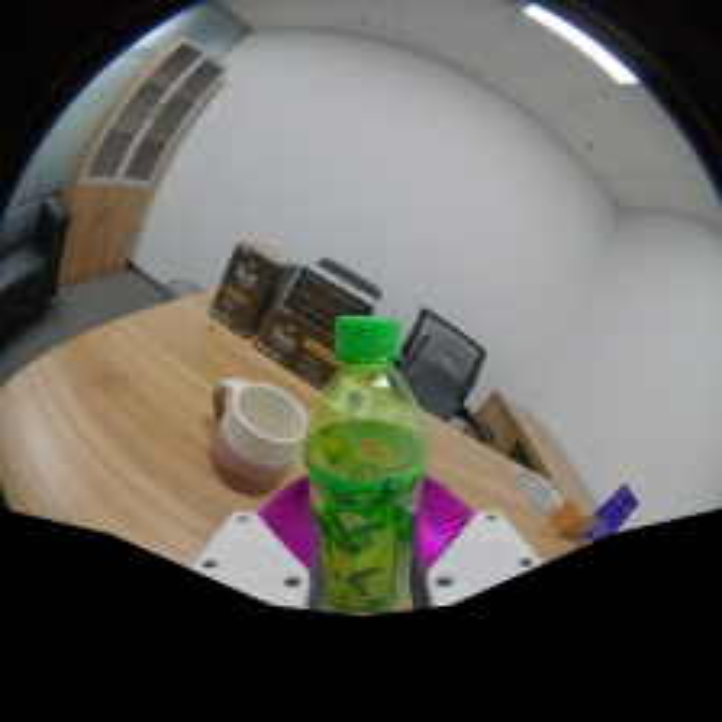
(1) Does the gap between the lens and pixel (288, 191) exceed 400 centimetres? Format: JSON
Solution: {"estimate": false}
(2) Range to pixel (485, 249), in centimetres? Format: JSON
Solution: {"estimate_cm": 151}
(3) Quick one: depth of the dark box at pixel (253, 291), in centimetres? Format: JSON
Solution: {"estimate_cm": 44}
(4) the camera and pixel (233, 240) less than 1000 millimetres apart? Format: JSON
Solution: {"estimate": false}
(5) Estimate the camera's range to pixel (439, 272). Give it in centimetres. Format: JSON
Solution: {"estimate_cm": 159}
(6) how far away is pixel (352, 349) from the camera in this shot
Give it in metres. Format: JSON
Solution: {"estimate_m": 0.10}
